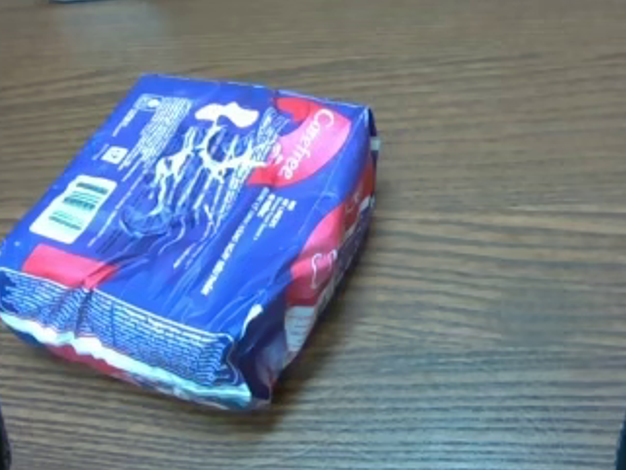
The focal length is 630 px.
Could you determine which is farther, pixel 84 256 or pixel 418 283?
pixel 418 283

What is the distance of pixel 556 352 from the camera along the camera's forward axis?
0.24 metres

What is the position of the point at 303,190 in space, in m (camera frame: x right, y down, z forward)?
(-0.004, -0.017, 0.234)

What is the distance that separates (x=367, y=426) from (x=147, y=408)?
85mm

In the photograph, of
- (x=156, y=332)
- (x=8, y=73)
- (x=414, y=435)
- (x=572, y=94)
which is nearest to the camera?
(x=156, y=332)

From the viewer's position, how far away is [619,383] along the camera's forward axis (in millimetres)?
231

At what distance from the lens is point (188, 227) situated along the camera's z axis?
228mm

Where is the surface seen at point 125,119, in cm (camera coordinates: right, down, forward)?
(-8.2, -5.1, 27.5)

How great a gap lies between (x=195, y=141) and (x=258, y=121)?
2.7 cm

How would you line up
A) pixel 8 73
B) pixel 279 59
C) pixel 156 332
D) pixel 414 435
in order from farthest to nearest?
pixel 8 73, pixel 279 59, pixel 414 435, pixel 156 332

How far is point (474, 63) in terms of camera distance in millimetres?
361

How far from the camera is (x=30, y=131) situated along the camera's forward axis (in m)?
0.37

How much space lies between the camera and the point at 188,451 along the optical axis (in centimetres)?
23.6

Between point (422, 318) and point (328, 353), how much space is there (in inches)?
1.59

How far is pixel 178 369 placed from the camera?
0.21 meters

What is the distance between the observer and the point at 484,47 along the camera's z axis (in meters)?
0.37

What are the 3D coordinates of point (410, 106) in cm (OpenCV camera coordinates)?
(5.3, -7.1, 34.4)

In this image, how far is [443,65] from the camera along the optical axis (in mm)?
364

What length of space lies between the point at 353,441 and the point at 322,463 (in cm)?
1.3

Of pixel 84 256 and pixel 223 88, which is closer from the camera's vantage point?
pixel 84 256

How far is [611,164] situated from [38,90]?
13.39 inches

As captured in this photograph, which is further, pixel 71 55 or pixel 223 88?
pixel 71 55

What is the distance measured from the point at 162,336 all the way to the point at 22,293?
0.202 ft
